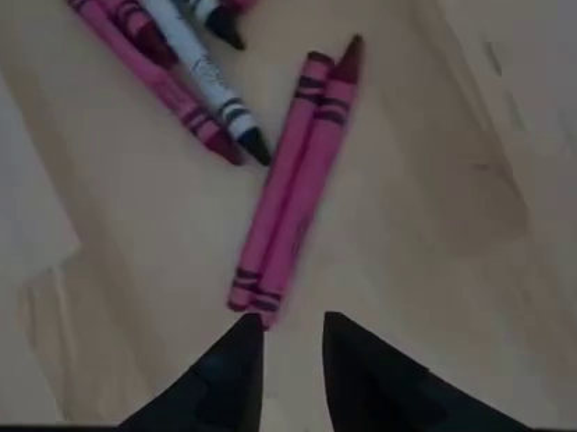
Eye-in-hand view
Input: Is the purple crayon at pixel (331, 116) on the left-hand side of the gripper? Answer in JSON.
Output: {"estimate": false}
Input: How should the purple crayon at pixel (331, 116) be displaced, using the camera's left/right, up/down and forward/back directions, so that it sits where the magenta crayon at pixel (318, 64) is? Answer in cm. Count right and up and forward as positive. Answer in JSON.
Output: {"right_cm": -0.4, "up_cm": 1.5, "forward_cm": 0.0}
